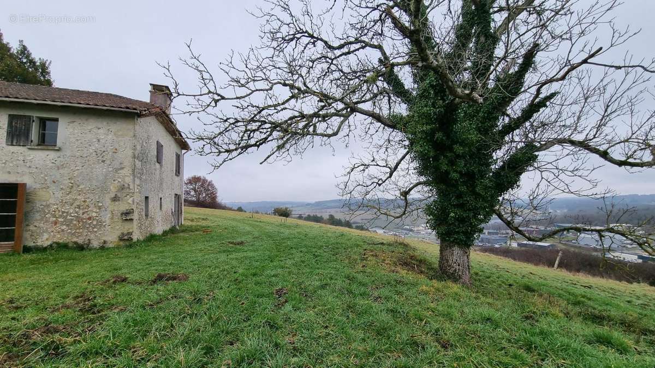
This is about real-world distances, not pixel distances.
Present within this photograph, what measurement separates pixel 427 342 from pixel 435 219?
17.6 ft

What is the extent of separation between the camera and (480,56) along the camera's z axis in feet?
20.0

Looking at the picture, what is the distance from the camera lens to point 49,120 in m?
9.95

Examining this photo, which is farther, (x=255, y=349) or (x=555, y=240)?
(x=555, y=240)

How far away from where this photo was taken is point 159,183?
1327cm

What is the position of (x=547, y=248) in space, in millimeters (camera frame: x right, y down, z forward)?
(21414, 6315, 24391)

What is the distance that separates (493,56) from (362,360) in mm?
8236

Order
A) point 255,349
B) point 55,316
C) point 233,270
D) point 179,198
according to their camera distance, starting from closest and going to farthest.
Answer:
point 255,349 → point 55,316 → point 233,270 → point 179,198

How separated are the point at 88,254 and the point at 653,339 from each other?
14953 millimetres

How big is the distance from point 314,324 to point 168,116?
13457 millimetres

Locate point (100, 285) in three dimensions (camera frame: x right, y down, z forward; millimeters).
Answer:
(-4806, 2152, 5316)

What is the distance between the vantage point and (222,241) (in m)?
11.4

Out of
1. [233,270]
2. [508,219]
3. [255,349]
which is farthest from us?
[508,219]

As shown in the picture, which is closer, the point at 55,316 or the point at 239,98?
the point at 55,316

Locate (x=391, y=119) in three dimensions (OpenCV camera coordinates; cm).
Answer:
(220, -221, 862)

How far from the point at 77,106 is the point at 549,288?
19.0 meters

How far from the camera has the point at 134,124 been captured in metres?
10.5

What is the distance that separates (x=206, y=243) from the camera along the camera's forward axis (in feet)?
35.6

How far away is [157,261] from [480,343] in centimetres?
824

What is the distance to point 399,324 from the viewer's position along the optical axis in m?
3.75

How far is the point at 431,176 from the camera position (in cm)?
803

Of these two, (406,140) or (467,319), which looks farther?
(406,140)

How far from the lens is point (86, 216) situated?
9.79 metres
